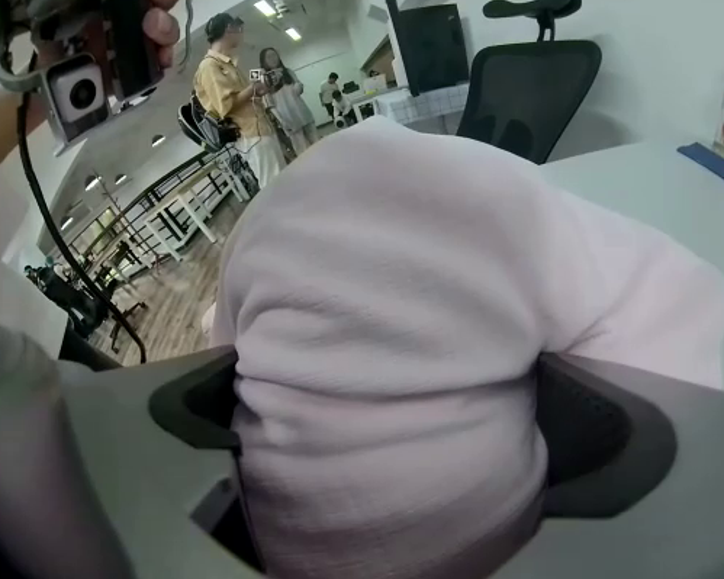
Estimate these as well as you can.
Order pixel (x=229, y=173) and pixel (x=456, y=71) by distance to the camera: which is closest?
pixel (x=456, y=71)
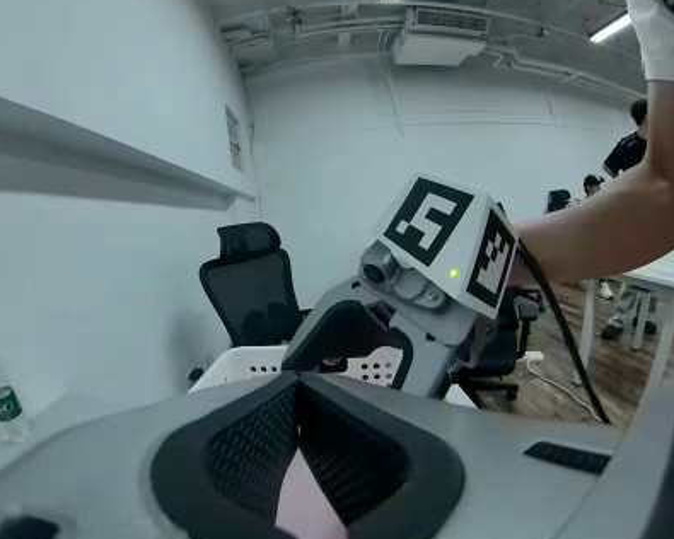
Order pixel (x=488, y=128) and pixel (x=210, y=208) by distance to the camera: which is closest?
pixel (x=210, y=208)
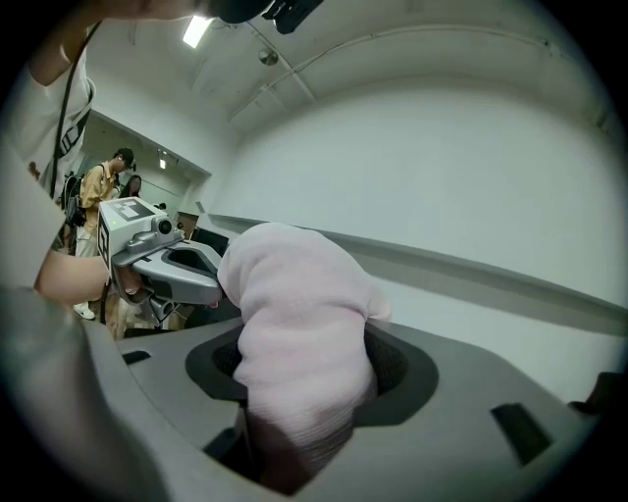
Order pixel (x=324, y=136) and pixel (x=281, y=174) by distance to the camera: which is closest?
pixel (x=324, y=136)
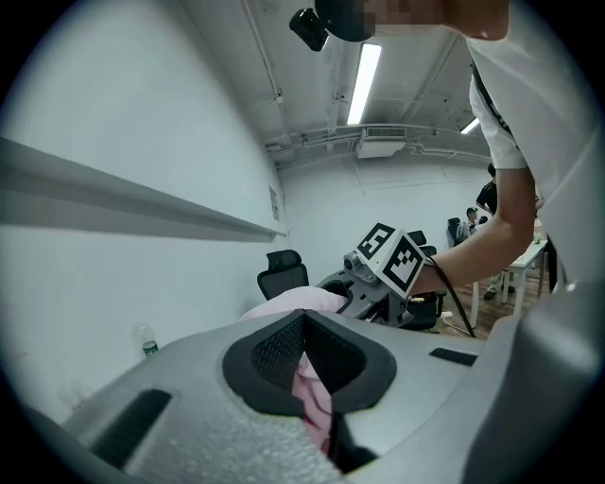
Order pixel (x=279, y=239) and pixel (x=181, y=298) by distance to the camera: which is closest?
pixel (x=181, y=298)
